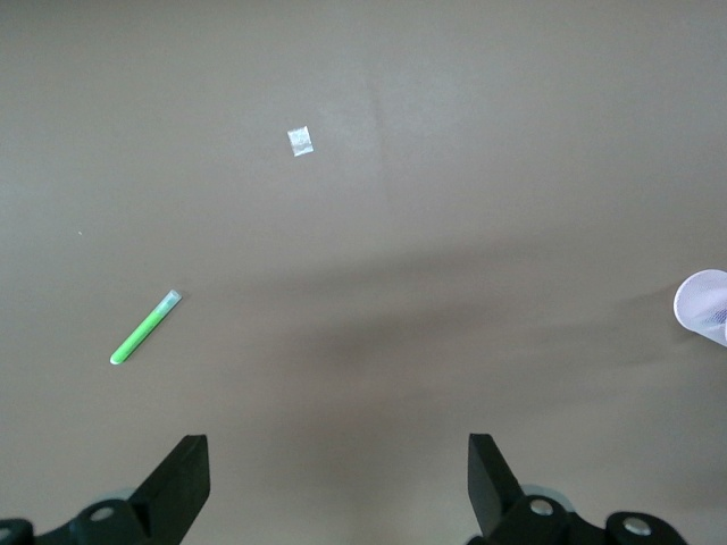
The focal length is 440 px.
* **dist the surface at (620, 220) to the small white scrap near (301, 141):** 39.6 cm
* **lens-to-surface at (445, 325) distance:** 56.4 cm
* **the green pen near (145, 327) → the surface at (674, 111) length:** 69.1 cm
* **distance from camera to the surface at (691, 22):** 48.2 cm
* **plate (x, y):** No plate in view
